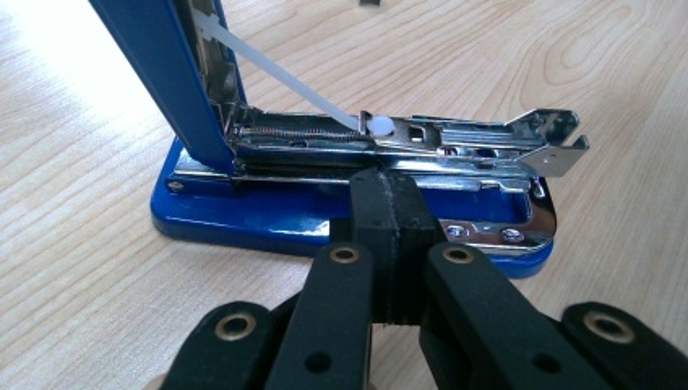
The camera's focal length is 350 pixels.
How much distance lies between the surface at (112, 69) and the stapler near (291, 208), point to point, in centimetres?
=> Roughly 11.6 cm.
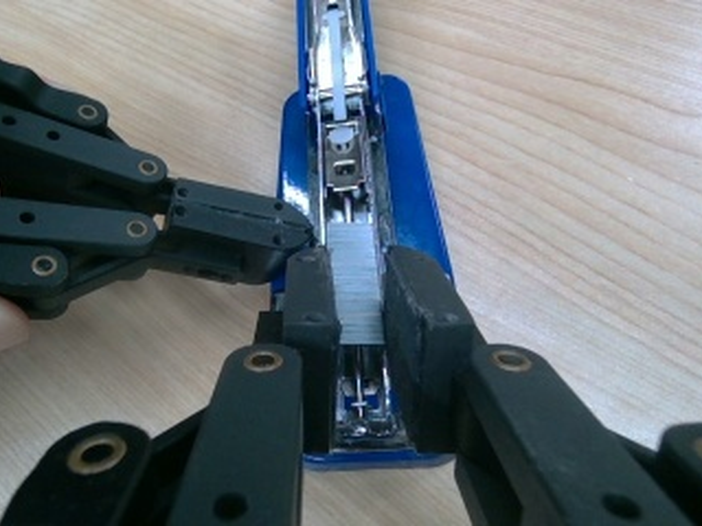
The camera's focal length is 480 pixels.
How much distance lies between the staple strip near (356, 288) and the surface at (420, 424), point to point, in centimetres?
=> Roughly 3.3 cm.
